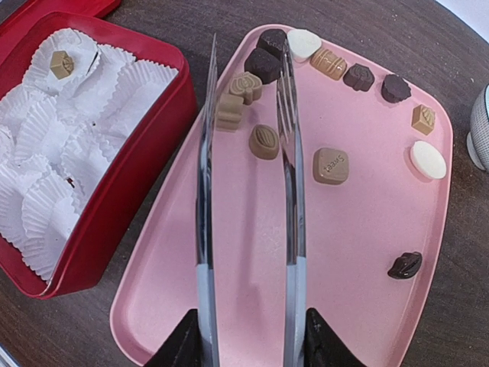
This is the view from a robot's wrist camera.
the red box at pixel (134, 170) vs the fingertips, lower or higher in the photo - Higher
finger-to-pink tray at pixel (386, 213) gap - 15 cm
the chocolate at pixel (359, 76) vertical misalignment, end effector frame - Up 9 cm
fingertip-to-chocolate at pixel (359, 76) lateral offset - Right 10 cm
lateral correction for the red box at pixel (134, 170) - Left
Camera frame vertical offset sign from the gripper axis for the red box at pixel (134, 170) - Up
